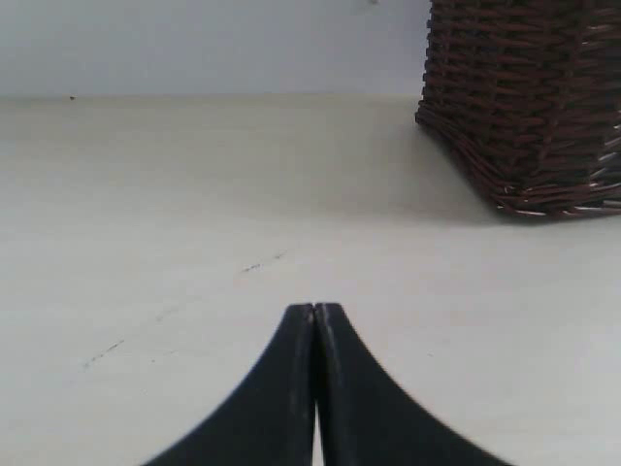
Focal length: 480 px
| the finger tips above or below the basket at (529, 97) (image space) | Below. |
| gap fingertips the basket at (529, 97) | 0.34 m. |
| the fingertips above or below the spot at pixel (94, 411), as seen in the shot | Above. |
